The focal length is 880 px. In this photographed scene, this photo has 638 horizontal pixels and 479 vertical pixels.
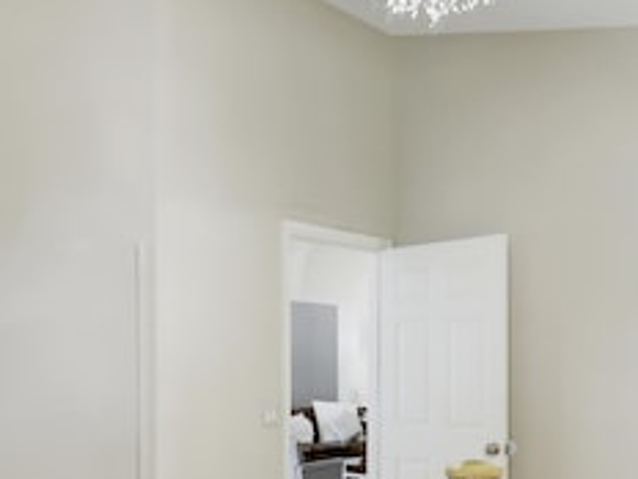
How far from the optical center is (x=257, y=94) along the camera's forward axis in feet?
14.6

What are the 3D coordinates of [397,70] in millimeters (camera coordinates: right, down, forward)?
(445, -953, 5301)

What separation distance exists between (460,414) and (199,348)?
1466mm

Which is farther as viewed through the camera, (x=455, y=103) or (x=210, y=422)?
(x=455, y=103)

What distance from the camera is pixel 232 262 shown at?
4.20m

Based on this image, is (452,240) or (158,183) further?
(452,240)

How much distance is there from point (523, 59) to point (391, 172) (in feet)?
3.06

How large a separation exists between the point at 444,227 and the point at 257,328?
4.31 ft

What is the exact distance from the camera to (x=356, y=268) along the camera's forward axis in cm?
937

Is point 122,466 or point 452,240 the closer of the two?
point 122,466

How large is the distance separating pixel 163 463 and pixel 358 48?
2.61 meters

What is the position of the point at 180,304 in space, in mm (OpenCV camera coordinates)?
(-625, 297, 3905)

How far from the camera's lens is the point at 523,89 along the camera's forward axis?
476cm

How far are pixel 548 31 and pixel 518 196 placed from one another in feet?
2.72

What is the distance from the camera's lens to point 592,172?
450cm

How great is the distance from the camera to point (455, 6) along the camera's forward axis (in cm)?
426

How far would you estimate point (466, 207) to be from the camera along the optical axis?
4.90 metres

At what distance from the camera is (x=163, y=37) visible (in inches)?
158

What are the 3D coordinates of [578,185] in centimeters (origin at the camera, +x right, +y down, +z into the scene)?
(129, -25, 453)

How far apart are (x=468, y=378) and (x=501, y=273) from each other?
56cm

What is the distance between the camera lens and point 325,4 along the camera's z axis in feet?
16.1
